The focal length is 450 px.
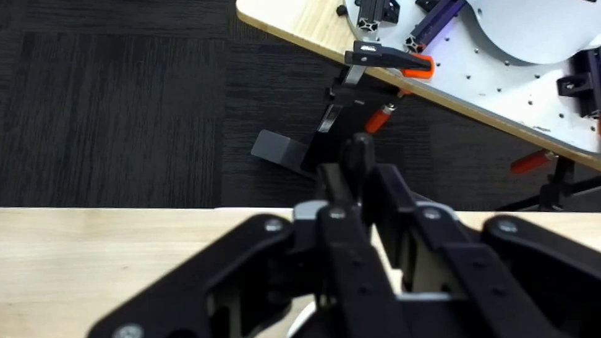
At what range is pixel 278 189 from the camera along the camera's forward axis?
127.7 centimetres

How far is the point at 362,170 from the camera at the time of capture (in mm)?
160

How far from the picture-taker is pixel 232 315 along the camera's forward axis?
107 mm

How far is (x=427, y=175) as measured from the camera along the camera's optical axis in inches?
52.20

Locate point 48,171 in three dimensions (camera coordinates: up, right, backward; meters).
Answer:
(-0.007, -0.696, -1.221)

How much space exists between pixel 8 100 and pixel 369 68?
1.164 meters

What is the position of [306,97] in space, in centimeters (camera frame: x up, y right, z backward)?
(21.8, 1.9, -137.1)

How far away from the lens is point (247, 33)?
1.412 metres

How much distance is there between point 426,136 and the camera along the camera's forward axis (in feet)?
4.469

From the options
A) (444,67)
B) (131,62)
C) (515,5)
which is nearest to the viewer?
(515,5)

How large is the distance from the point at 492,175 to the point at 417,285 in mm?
1326

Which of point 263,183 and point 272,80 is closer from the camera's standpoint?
point 263,183

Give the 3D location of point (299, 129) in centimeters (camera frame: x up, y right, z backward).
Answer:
(11.8, -0.4, -133.7)

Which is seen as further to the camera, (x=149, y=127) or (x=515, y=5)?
(x=149, y=127)

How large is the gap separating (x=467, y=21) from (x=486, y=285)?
57.0 cm

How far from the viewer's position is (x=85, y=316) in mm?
317

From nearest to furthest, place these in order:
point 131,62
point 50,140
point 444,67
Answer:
point 444,67, point 50,140, point 131,62

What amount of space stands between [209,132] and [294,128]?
9.78 inches

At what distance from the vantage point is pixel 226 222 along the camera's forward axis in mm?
349

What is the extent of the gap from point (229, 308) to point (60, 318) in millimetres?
270

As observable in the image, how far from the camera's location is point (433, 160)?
1341 mm

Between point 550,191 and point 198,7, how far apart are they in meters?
1.165

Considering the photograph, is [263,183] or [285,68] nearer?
[263,183]
